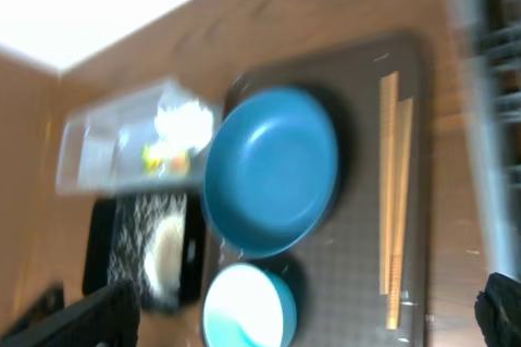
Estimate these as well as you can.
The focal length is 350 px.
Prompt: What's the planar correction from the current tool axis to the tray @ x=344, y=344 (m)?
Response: Shift 0.042 m to the right and 0.246 m down.

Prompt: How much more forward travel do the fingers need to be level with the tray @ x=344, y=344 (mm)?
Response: About 196 mm.

